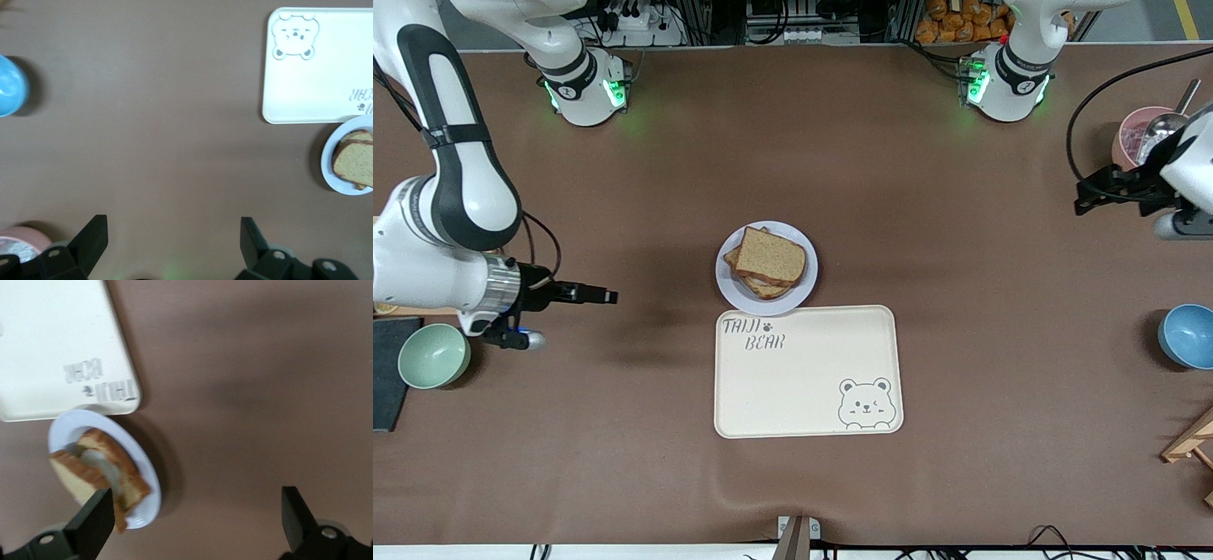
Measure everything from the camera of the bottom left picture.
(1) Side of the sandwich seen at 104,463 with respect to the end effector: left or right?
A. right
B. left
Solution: B
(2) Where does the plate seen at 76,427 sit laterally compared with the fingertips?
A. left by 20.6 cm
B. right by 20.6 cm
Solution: A
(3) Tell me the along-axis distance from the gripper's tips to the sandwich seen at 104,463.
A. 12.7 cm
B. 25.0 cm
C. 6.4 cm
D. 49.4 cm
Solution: B
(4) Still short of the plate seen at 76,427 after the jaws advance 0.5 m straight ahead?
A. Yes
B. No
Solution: B
